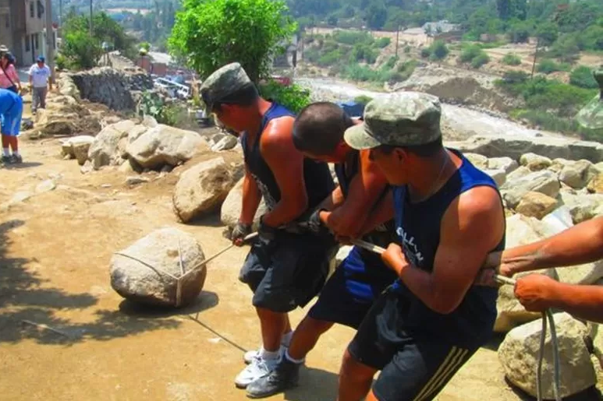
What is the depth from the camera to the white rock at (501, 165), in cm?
857.8
